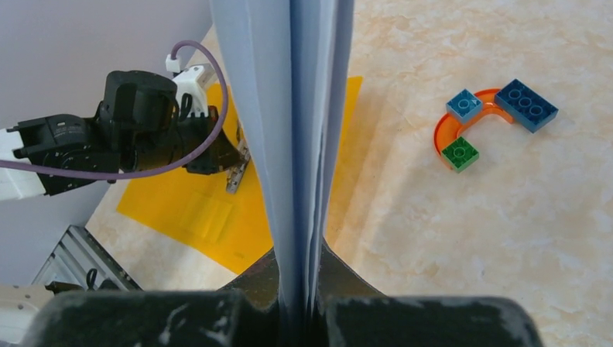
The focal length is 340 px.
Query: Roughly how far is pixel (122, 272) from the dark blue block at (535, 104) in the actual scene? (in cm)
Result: About 73.0 cm
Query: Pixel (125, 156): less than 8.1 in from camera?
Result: Nope
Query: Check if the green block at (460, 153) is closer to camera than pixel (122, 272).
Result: Yep
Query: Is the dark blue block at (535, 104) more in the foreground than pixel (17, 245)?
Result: Yep
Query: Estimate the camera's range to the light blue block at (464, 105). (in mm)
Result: About 436 mm
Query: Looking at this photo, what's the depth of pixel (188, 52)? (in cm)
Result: About 80.8 cm
